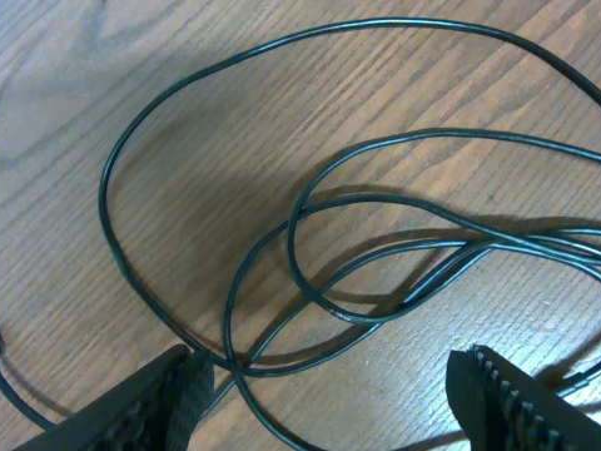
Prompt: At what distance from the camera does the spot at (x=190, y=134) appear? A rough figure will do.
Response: 26 centimeters

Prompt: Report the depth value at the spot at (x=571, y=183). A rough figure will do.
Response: 20 centimeters

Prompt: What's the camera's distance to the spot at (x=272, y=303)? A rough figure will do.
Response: 23 centimeters

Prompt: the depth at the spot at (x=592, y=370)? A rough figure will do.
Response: 18 centimeters

